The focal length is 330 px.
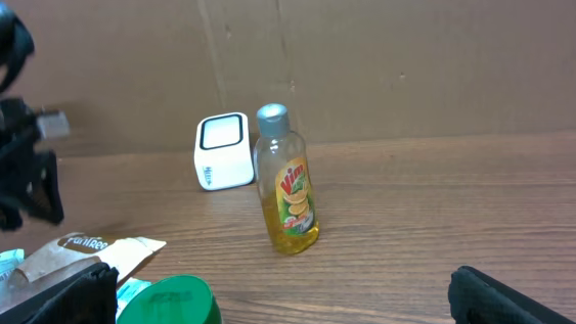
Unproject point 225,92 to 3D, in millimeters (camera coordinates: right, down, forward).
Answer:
(-120, -134, 641)

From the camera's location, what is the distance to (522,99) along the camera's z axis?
0.516 m

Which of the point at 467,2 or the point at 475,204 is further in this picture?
the point at 467,2

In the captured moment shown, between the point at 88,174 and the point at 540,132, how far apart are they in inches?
33.46

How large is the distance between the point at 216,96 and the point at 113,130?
0.285 meters

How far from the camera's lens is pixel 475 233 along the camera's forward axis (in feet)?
1.155

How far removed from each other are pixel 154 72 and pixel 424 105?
1.685ft

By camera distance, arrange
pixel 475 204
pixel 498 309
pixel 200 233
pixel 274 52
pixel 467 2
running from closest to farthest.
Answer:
pixel 498 309 → pixel 475 204 → pixel 200 233 → pixel 467 2 → pixel 274 52

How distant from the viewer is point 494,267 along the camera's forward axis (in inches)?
12.12

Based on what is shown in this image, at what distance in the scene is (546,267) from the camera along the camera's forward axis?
0.298 m

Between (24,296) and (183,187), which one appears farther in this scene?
(183,187)

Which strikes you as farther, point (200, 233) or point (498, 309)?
point (200, 233)

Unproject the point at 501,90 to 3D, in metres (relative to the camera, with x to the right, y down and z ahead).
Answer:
(0.339, -0.114, 0.518)

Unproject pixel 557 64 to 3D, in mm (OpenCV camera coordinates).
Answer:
(401, -145, 484)

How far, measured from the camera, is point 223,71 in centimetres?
62.3

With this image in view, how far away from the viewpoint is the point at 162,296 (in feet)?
0.773

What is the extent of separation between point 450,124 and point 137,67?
0.603 metres

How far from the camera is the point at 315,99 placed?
60.3cm

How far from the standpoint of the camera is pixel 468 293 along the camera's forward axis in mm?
88

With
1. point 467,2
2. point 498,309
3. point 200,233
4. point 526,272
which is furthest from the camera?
point 467,2

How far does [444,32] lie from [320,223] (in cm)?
35.2

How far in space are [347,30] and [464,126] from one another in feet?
0.841

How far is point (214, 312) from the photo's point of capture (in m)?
0.225
